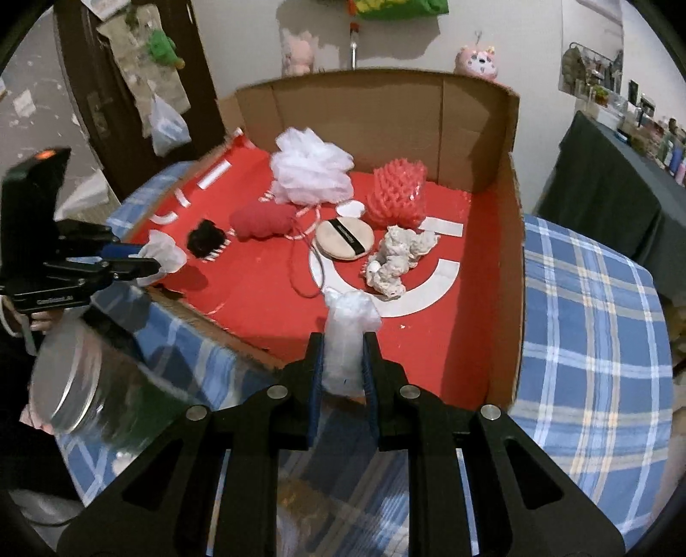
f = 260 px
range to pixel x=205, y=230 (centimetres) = 25
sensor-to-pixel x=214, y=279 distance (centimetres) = 24
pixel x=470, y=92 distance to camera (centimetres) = 19
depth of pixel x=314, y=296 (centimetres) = 21
